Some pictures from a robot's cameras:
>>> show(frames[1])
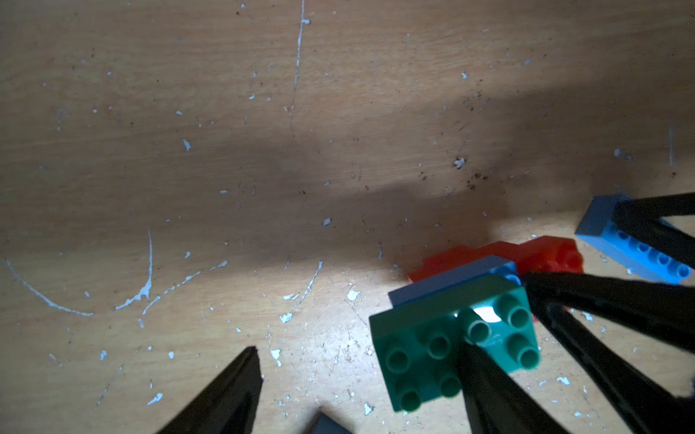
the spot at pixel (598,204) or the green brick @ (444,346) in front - The green brick @ (444,346)
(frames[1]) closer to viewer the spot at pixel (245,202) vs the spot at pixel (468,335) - The spot at pixel (468,335)
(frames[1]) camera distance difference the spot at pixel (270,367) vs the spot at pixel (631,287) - 3.7 inches
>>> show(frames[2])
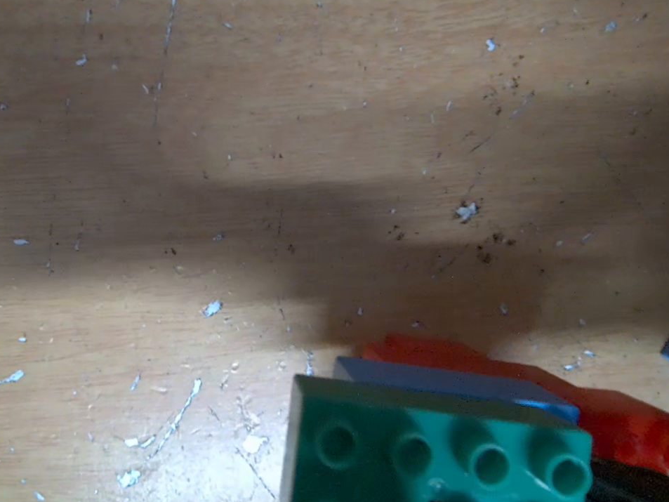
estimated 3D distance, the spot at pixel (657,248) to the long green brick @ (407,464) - 6.6 inches
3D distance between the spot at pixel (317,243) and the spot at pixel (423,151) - 2.0 inches
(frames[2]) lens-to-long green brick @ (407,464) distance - 3.9 inches
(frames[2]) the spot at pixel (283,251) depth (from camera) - 6.9 inches
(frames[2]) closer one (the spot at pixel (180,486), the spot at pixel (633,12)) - The spot at pixel (180,486)
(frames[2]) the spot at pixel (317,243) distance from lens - 7.1 inches
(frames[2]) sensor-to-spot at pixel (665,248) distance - 8.7 inches
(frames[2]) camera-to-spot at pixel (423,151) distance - 7.4 inches
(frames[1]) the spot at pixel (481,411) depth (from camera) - 2.5 inches
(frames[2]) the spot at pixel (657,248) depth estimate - 8.7 inches
